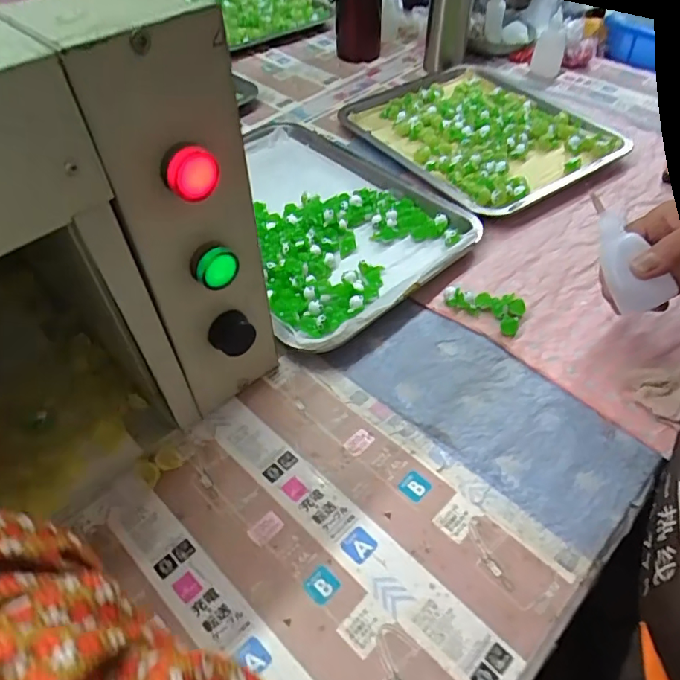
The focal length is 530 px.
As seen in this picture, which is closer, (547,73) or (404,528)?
(404,528)

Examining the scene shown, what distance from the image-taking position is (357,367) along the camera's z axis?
471 millimetres

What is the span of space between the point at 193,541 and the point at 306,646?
0.105 m

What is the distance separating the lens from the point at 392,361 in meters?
0.473

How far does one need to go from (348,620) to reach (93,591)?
0.180m

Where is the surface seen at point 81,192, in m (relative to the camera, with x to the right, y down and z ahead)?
(-0.131, -0.075, 0.268)

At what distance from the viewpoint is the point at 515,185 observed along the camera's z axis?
608 mm

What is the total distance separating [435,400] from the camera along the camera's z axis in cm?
44.3

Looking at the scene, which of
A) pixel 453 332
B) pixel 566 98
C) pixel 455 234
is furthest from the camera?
pixel 566 98

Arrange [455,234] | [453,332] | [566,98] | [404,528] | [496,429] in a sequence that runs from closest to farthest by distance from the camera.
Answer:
[404,528]
[496,429]
[453,332]
[455,234]
[566,98]

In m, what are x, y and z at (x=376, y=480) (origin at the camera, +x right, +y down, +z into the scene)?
(0.028, 0.105, 0.399)

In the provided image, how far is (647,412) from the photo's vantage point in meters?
0.426

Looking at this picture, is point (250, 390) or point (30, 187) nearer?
point (30, 187)

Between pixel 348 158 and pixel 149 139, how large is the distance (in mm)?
351

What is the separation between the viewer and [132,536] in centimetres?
38.0

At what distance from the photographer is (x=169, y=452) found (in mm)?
419

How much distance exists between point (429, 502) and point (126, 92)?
1.065ft

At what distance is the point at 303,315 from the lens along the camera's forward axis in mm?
498

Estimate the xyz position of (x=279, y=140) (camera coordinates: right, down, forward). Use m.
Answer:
(-0.079, -0.261, 0.695)

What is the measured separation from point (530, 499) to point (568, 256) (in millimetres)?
281

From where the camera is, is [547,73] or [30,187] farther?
[547,73]

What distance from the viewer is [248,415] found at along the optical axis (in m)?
0.442

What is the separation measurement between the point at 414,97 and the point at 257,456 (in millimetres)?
568
